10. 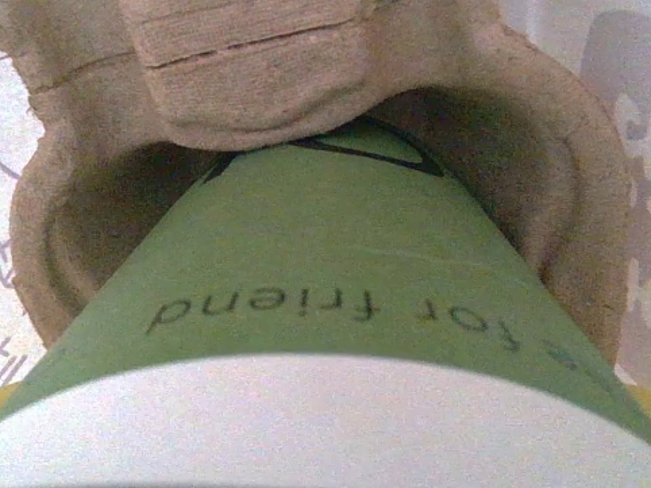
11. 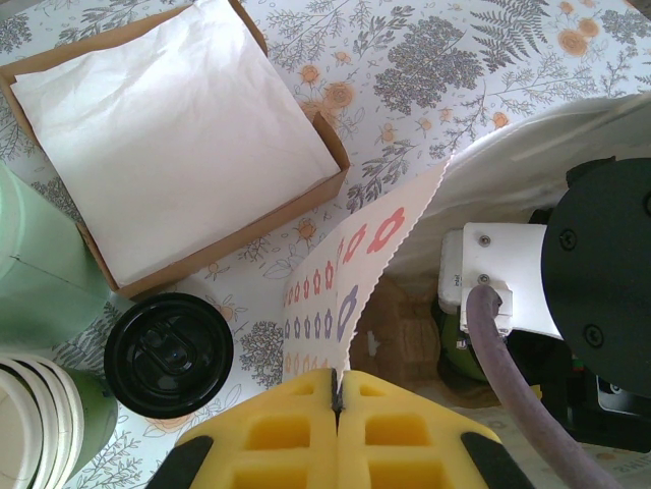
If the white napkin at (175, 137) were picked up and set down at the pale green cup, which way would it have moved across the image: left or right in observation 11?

Left

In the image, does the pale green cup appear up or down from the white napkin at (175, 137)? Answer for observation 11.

Down

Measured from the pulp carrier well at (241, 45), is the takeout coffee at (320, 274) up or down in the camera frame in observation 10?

Down

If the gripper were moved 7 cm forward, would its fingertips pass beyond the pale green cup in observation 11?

No

